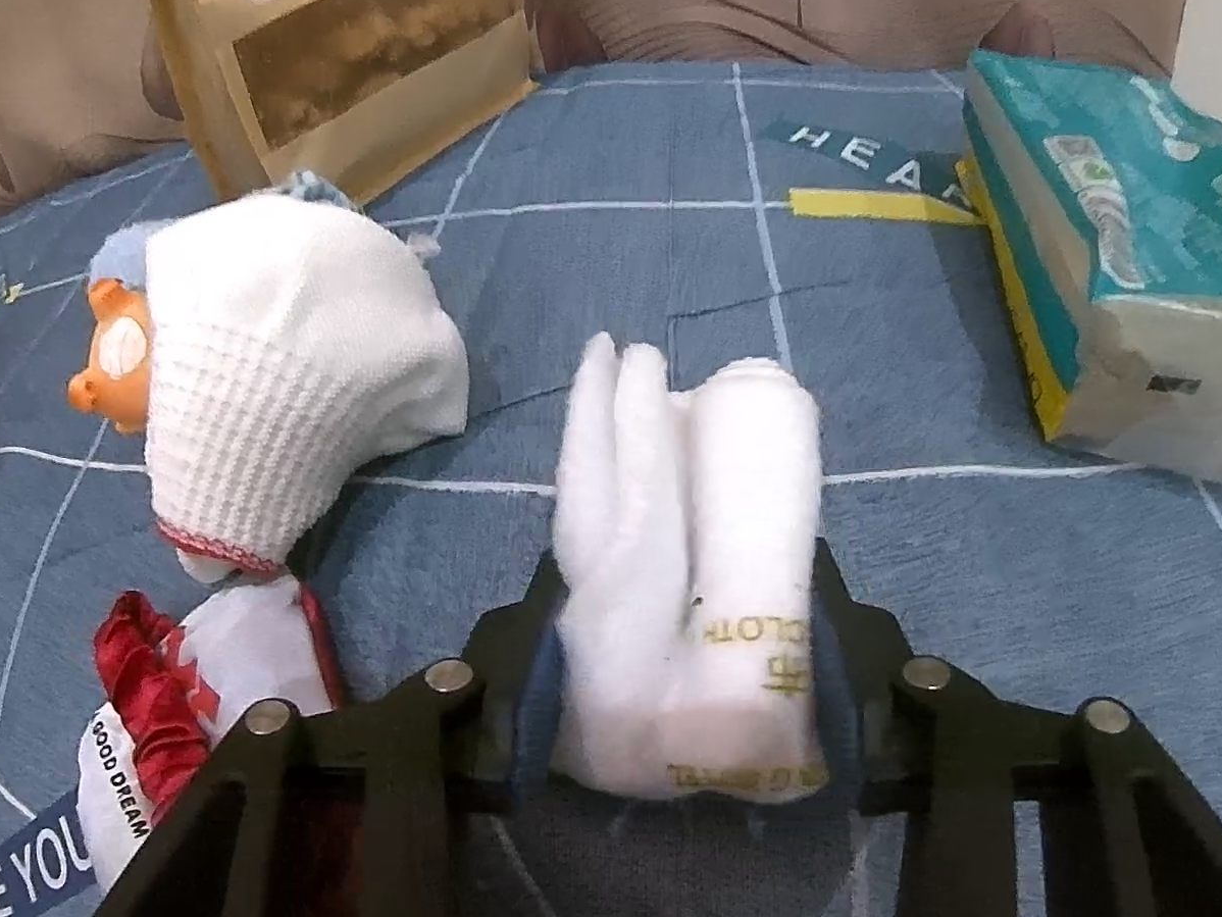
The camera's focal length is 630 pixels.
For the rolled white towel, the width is 1.7 inches.
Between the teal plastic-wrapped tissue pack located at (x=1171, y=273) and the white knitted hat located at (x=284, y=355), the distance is 7.9 inches.
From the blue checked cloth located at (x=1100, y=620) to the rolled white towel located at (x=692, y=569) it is 3.9 inches.
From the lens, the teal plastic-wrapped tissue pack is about 4.5 inches away.
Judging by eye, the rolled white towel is 4.1 inches from the camera.
